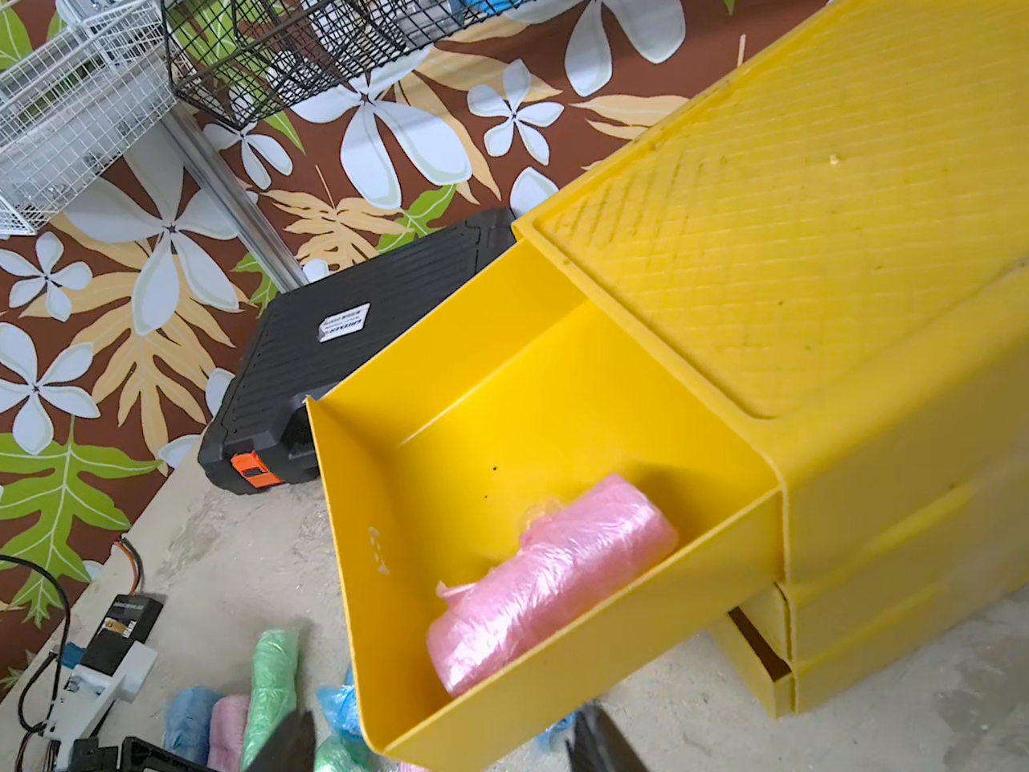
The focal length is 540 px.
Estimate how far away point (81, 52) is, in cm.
63.8
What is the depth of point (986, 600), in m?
0.27
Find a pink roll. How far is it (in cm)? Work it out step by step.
Pixel: (590, 546)
Opposite edges: (430, 654), (653, 504)
Size in the image = √((653 - 430)² + (654 - 504)²) = 269 px
Actual size ≈ 9.9 cm
Depth = focal length · actual size / size in the image = 540 · 9.9 / 269 = 19.9 cm
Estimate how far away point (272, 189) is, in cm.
79.6
